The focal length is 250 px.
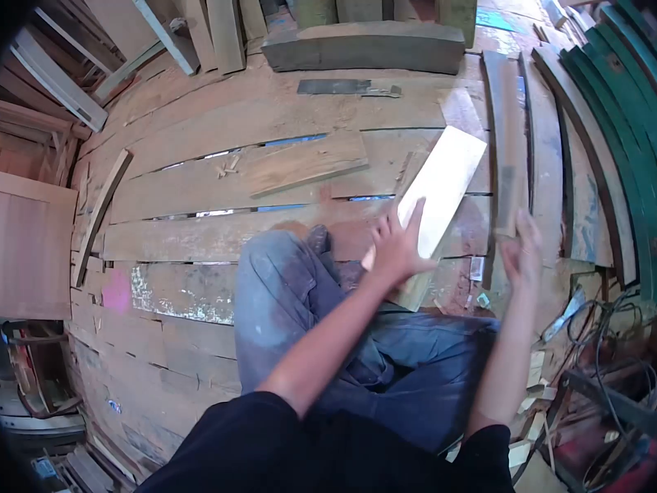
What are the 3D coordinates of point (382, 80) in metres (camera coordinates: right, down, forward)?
(0.153, -0.484, 0.605)

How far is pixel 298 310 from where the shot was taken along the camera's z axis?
0.387m

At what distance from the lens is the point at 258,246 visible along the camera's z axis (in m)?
0.396

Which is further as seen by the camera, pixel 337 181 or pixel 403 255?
pixel 337 181

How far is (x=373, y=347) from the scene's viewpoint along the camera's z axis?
49.8cm

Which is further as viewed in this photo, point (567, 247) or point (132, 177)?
point (132, 177)

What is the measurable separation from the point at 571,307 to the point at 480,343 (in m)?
0.392

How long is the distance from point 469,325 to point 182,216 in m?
0.910

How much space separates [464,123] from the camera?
0.562m

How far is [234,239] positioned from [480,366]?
0.672 m

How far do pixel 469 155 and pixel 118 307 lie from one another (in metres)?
1.427

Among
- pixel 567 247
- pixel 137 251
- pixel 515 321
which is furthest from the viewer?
pixel 137 251

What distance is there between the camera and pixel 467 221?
55.1 cm

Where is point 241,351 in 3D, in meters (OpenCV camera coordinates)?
(-0.154, 0.185, 0.397)

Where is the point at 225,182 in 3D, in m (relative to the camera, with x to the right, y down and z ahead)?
(-0.309, -0.191, 0.694)

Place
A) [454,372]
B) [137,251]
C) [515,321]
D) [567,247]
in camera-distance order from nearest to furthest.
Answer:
[515,321] < [454,372] < [567,247] < [137,251]

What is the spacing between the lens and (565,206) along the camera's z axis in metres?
0.470

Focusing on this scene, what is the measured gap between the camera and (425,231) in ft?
1.498

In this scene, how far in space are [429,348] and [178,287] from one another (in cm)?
76.5

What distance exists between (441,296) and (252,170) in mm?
593

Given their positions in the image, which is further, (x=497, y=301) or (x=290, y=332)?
(x=497, y=301)

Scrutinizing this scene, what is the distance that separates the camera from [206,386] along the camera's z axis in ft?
2.266

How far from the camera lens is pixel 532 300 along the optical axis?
286 millimetres
